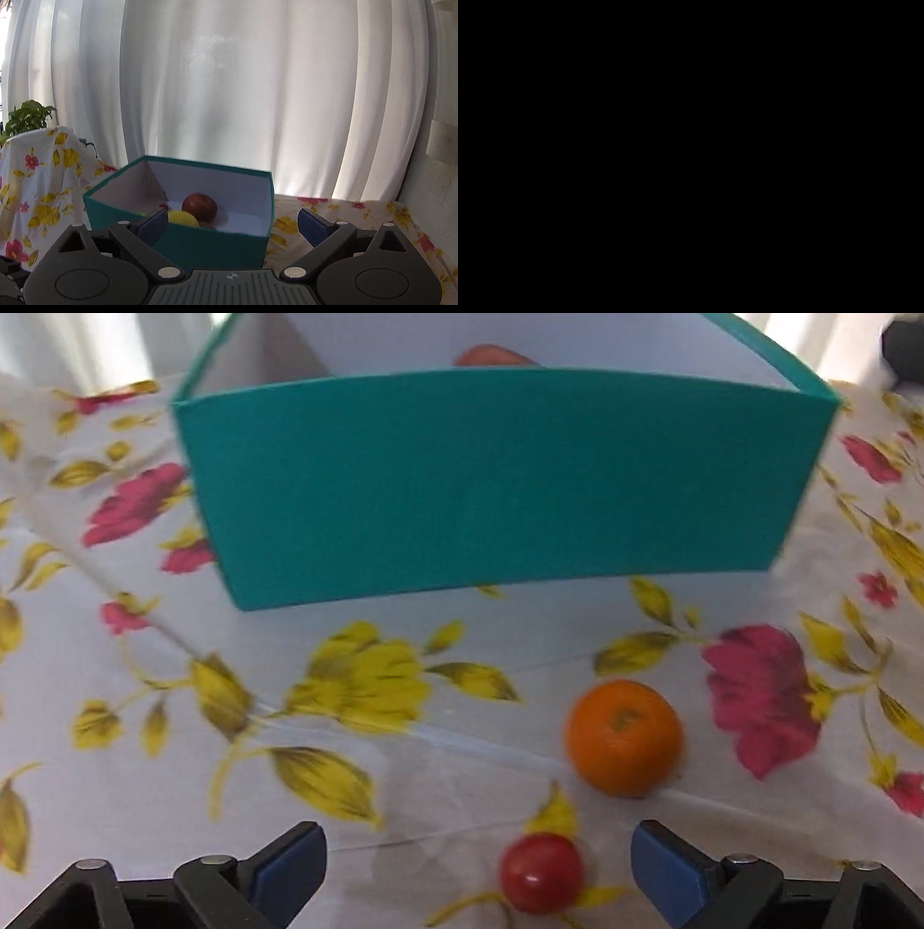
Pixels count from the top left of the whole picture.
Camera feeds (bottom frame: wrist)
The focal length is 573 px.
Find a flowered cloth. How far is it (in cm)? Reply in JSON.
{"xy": [93, 660], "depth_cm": 22.2}
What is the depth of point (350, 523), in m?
0.219
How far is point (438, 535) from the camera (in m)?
0.232
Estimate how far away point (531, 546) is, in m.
0.245
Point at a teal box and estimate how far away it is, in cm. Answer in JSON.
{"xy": [491, 507], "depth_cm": 22.4}
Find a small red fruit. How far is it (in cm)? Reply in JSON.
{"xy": [541, 872], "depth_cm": 16.6}
